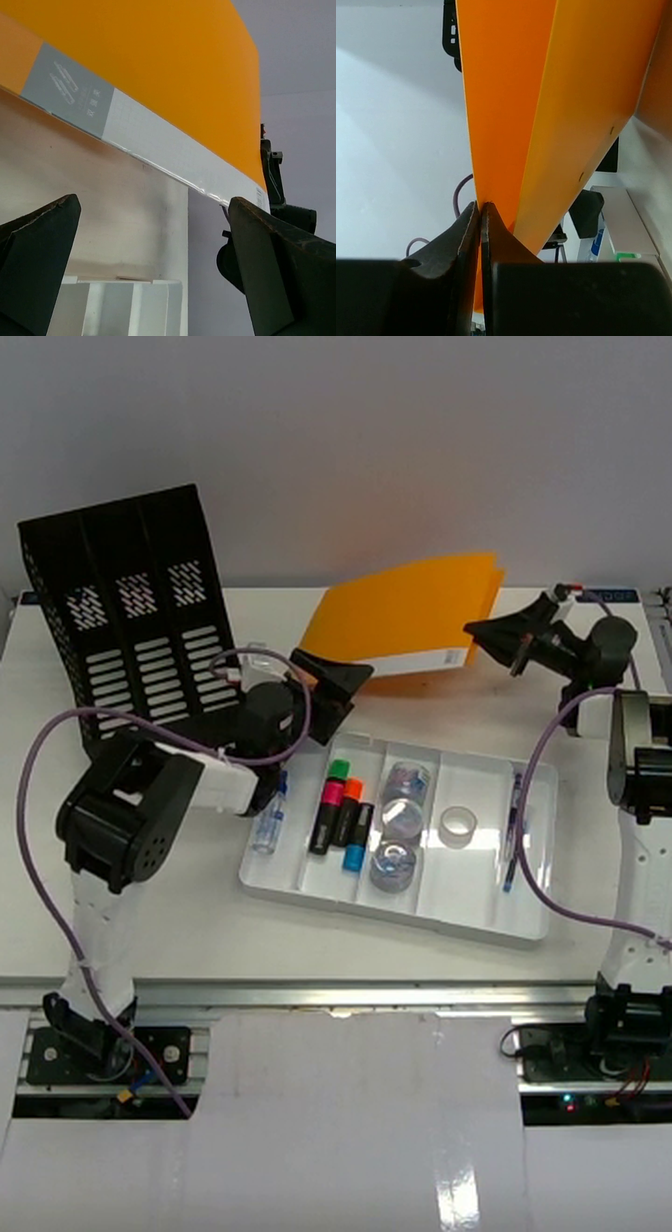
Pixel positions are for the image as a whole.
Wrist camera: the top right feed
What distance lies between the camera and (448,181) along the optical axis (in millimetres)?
968

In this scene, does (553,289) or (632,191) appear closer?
(553,289)

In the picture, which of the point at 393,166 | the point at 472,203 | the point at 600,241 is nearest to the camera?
the point at 472,203

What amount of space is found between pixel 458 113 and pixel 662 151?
68.0cm

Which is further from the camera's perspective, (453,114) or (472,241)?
(453,114)

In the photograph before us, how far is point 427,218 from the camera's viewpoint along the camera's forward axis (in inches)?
40.07

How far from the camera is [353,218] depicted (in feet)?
3.399

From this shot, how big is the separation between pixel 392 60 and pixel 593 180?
64.7cm

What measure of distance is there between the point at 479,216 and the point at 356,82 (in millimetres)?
898

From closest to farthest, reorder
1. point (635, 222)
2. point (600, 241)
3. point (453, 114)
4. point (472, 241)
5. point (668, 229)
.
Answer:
point (472, 241) → point (668, 229) → point (635, 222) → point (600, 241) → point (453, 114)

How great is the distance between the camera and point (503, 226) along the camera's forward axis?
0.106 meters

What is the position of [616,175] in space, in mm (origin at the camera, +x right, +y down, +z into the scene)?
(168, 12, 449)

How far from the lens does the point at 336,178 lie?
0.983 metres

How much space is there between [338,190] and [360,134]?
0.757ft

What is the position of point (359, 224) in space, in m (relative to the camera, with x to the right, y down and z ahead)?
(-0.523, 0.203, 1.044)

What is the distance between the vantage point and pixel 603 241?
0.356 metres

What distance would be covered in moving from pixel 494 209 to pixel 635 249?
0.227 m

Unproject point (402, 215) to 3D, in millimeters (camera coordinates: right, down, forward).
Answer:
(-355, 165, 1019)

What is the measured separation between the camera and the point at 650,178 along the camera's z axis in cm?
32.5

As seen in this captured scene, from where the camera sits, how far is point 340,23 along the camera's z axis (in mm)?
808

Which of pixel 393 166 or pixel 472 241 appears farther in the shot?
pixel 393 166

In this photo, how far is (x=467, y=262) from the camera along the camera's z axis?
0.244 feet

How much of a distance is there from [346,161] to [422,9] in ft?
1.738
